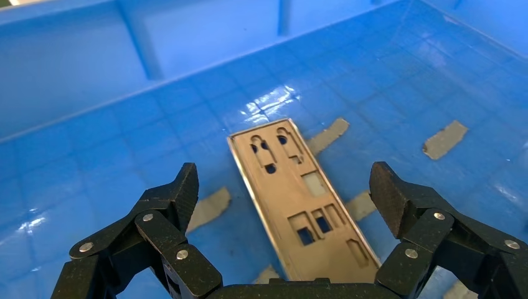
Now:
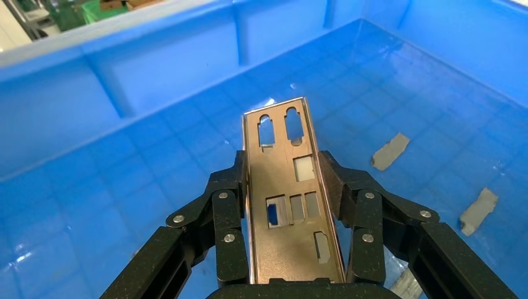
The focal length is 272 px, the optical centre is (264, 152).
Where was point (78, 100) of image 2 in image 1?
[104, 54]
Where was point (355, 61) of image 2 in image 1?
[404, 41]
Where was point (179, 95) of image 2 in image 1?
[211, 62]
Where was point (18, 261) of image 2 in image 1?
[33, 223]
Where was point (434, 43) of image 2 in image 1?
[497, 26]
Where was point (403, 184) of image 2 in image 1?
[459, 176]
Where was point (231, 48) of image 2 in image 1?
[271, 13]
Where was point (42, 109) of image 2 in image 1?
[66, 59]
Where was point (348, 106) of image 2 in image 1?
[396, 88]
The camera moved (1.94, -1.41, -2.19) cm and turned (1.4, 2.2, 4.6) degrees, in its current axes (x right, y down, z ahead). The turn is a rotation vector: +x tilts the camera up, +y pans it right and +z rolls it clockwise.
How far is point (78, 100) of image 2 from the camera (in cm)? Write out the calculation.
In image 1: (104, 54)
Lens distortion: small
Corrected for the turn = (104, 54) rotated by (-1.4, -2.2, -4.6) degrees = (84, 73)
Disparity in y = 73 - 100 = -27 px
Pixels from centre = 73 - 152 = -79 px
Depth = (focal length * move down - pixels from centre * move ahead) / disparity = (272 * (-1.41) - (-79) * (-2.19)) / (-27) = (-383.52 - 173.01) / (-27) = -556.53 / (-27) = 20.6 cm
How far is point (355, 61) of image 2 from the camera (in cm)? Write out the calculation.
In image 1: (404, 41)
Lens distortion: small
Corrected for the turn = (404, 41) rotated by (-1.4, -2.2, -4.6) degrees = (381, 40)
Disparity in x = 381 - 355 = 26 px
Pixels from centre = 381 - 264 = 117 px
Depth = (focal length * move right - pixels from centre * move ahead) / disparity = (272 * 1.94 - 117 * (-2.19)) / 26 = (527.68 - (-256.23)) / 26 = 783.91 / 26 = 30.2 cm
